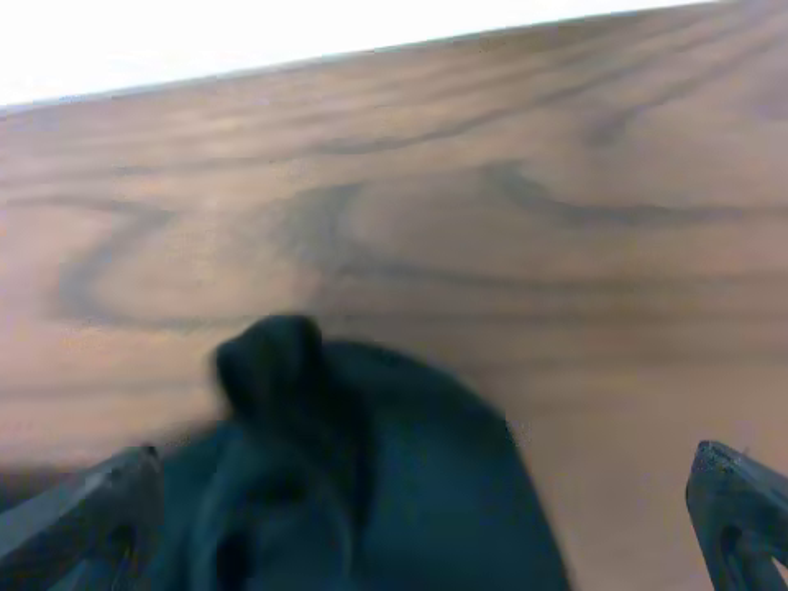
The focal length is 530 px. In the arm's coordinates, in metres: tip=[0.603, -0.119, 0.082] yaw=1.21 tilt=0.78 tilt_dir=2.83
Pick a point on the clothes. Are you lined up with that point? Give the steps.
Clothes: pixel (345, 476)
Going straight down, the gripper lands at: (432, 487)
Offset right in the image ≈ -0.028 m
Offset up in the image ≈ 0.003 m
Image right, in the arm's axes = (cos(yaw), sin(yaw)) = (cos(1.21), sin(1.21)) = (0.353, 0.936)
Image up, in the arm's axes = (-sin(yaw), cos(yaw)) = (-0.936, 0.353)
Move = offset right · image right + offset up · image up = -0.028 · (0.353, 0.936) + 0.003 · (-0.936, 0.353) = (-0.013, -0.025) m
Target = tip + move = (0.603, -0.119) + (-0.013, -0.025) = (0.590, -0.144) m
Length of the move = √((-0.013)² + (-0.025)²) = 0.028 m
Lined up (within 0.02 m)? 0.028 ≥ 0.02, so no
